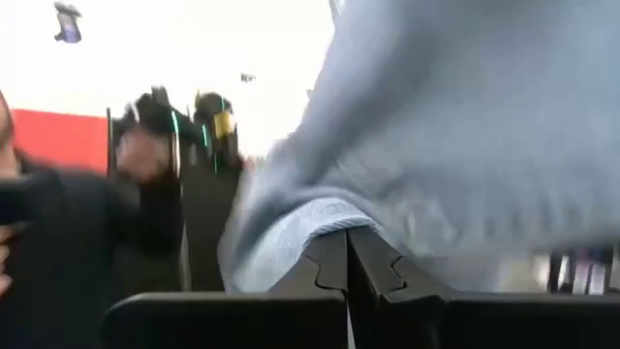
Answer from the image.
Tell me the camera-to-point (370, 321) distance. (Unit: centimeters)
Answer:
6.9 centimetres
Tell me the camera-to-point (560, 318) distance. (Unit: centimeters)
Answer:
3.4 centimetres
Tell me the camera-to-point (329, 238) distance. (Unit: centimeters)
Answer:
8.4 centimetres
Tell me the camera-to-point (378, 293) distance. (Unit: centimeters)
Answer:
6.2 centimetres
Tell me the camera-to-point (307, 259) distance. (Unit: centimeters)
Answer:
7.2 centimetres
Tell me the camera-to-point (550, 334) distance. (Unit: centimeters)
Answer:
3.5 centimetres
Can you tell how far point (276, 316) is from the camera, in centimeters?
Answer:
3.4 centimetres
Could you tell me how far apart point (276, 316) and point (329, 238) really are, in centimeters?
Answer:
5.0 centimetres
